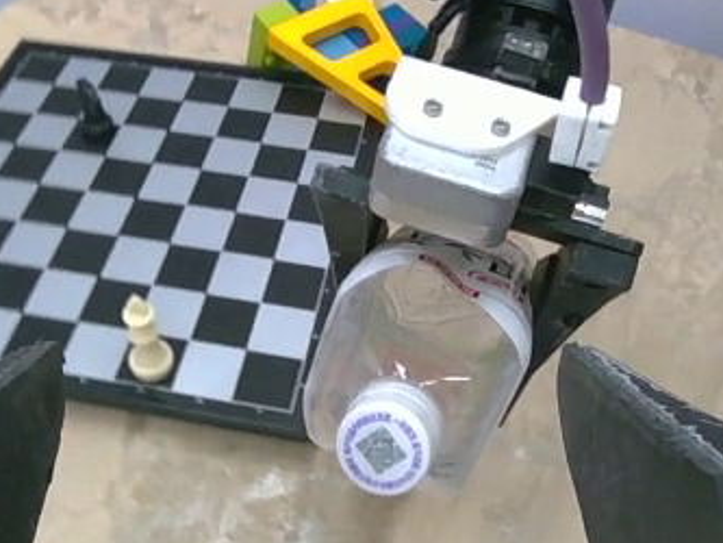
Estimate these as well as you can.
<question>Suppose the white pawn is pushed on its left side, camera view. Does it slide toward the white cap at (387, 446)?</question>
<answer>yes</answer>
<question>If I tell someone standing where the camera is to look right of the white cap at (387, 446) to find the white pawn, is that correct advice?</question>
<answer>no</answer>
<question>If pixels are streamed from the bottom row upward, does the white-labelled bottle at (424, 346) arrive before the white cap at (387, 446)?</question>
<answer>no</answer>
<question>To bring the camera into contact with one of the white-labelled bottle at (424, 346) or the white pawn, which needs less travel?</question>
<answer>the white-labelled bottle</answer>
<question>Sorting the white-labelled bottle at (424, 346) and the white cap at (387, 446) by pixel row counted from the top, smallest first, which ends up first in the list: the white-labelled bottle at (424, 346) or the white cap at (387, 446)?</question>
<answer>the white-labelled bottle</answer>
